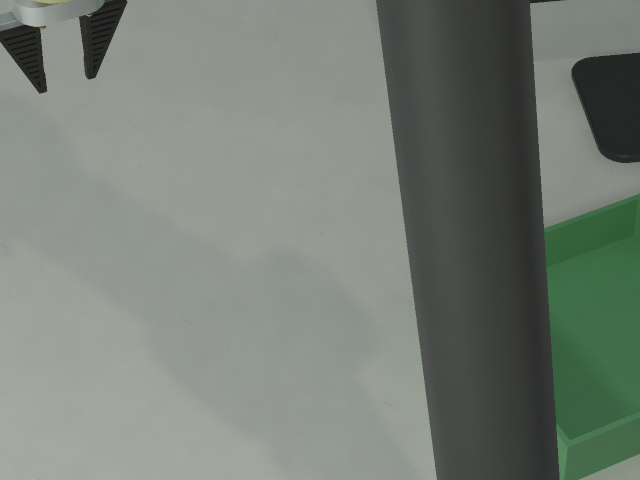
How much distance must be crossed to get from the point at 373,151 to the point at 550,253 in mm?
239

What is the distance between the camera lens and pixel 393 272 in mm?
1466

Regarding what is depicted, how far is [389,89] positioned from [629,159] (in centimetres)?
82.3

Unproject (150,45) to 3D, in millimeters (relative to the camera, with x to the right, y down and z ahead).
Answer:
(-187, -215, 1745)

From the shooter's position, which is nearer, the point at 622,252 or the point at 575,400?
the point at 575,400

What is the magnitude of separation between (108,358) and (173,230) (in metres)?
0.17

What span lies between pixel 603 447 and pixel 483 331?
461 millimetres

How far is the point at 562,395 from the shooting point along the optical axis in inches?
52.90

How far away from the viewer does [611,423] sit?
126.0 centimetres

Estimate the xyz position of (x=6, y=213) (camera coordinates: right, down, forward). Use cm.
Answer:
(-30.7, -2.6, 154.6)

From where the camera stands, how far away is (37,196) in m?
1.56

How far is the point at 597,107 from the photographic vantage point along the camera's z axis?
1.62 meters

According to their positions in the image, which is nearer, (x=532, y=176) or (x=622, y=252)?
(x=532, y=176)

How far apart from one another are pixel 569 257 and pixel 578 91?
0.826ft

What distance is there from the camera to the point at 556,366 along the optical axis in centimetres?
136.8

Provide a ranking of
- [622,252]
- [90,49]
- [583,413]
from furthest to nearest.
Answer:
[622,252] > [583,413] > [90,49]

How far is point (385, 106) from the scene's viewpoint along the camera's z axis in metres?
1.65

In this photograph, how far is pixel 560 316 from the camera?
1.41m

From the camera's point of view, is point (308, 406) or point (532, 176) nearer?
point (532, 176)

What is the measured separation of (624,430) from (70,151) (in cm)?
65.5

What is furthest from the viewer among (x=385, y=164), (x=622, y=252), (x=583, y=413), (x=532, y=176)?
(x=385, y=164)

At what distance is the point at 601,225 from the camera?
4.782 ft

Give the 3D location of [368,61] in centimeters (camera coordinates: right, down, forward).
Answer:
(5.3, -19.3, 171.0)
